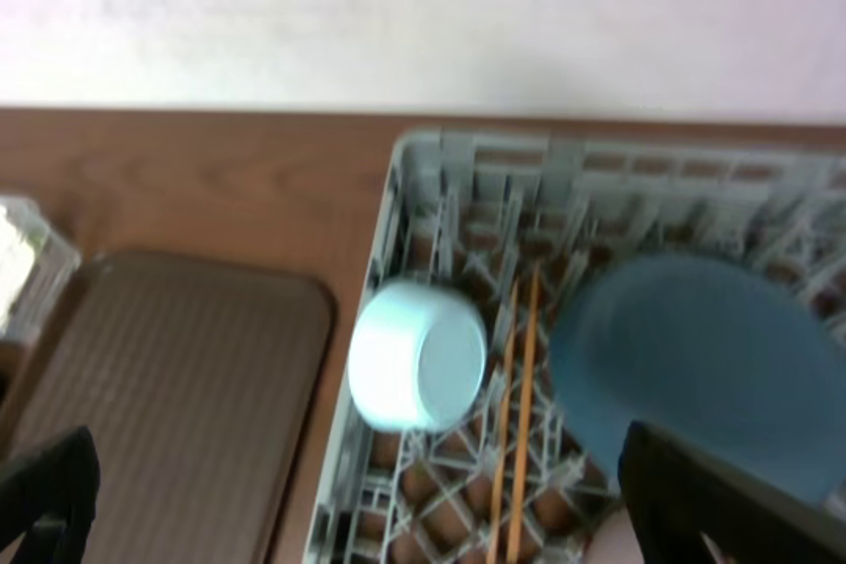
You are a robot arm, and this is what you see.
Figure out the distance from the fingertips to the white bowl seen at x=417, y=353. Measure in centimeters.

26 cm

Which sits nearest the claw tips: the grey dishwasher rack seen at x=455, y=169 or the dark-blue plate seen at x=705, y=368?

the dark-blue plate

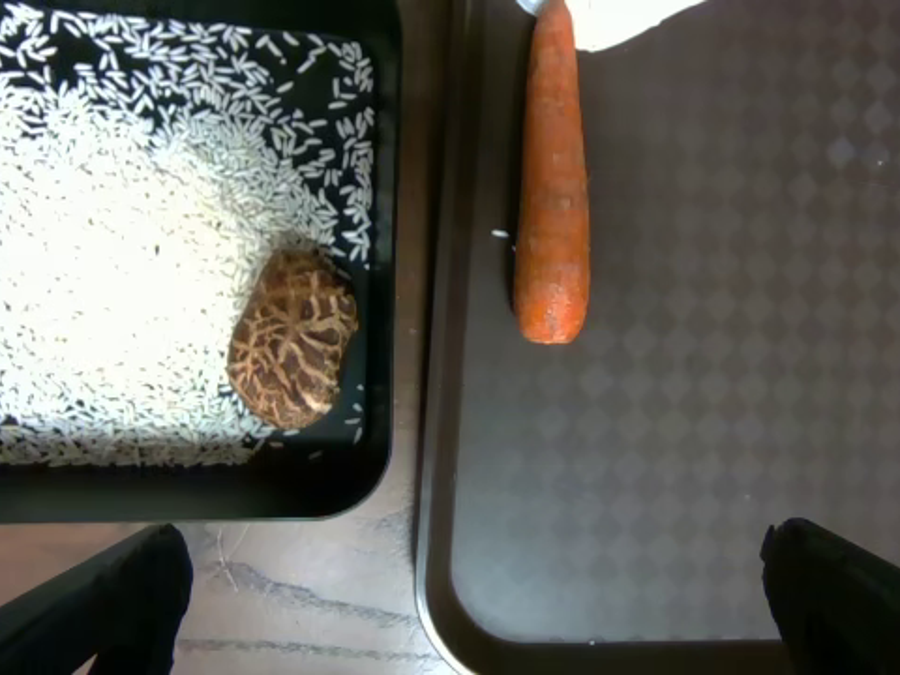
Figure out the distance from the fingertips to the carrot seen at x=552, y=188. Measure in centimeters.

16 cm

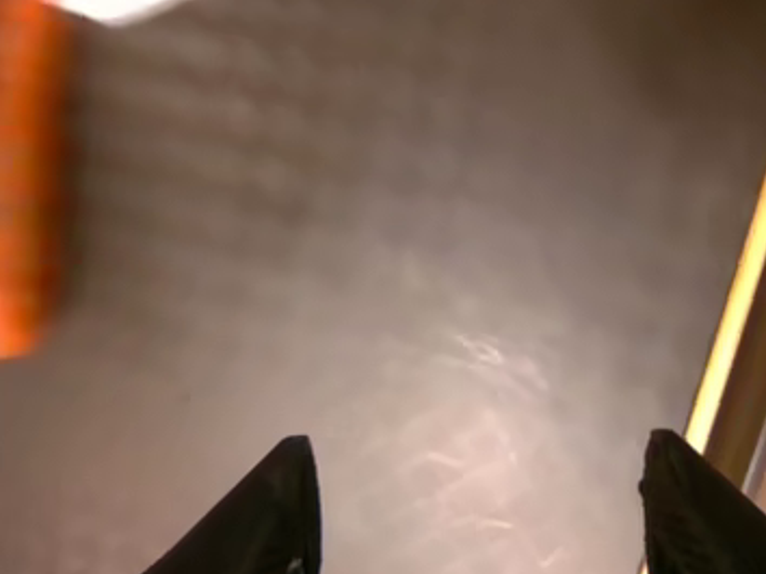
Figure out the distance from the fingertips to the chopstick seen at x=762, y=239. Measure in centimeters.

14 cm

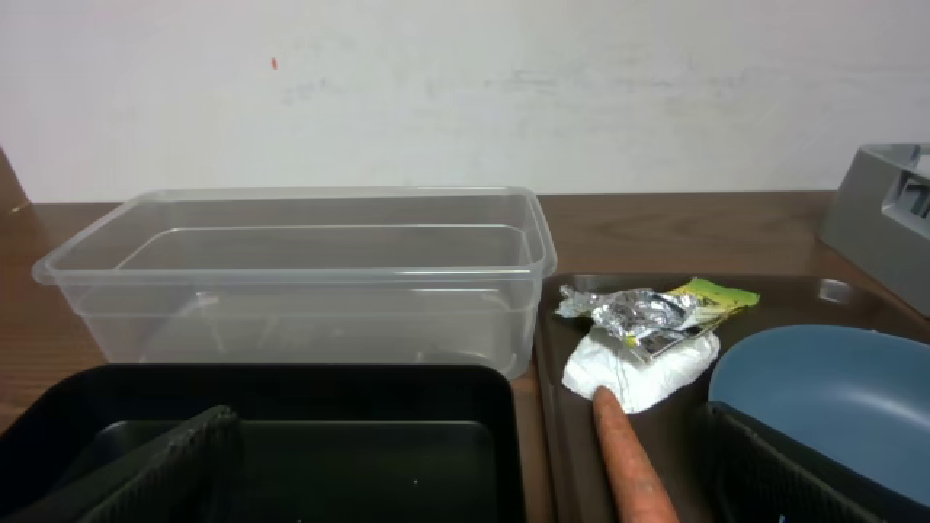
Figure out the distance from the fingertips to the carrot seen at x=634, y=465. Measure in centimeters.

19 cm

